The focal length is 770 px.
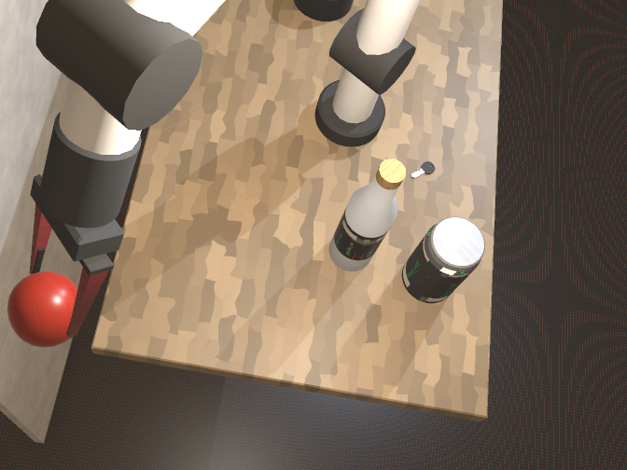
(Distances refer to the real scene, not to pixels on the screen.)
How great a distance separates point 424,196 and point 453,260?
202mm

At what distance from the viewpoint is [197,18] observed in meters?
0.512

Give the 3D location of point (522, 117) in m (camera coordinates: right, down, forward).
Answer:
(0.636, -0.357, 2.367)

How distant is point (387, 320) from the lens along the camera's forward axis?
102.3 centimetres

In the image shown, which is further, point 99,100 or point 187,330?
point 187,330

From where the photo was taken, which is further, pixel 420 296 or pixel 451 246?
pixel 420 296

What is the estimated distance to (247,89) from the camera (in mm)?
1135

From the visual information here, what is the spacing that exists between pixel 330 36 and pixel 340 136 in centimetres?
19.7

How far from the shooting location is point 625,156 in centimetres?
236.9

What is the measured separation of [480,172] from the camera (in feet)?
3.739

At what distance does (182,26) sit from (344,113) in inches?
23.24

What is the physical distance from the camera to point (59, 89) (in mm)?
1348

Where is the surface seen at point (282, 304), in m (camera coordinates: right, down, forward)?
(-0.041, 0.091, 1.008)

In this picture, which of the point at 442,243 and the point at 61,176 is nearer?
the point at 61,176

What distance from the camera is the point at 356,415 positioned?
191.8cm

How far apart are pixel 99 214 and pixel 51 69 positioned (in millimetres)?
791

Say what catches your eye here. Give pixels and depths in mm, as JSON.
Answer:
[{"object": "jar", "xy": [443, 259], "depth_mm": 924}, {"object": "bottle", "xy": [367, 218], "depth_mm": 907}]

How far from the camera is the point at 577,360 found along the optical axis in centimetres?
207.2
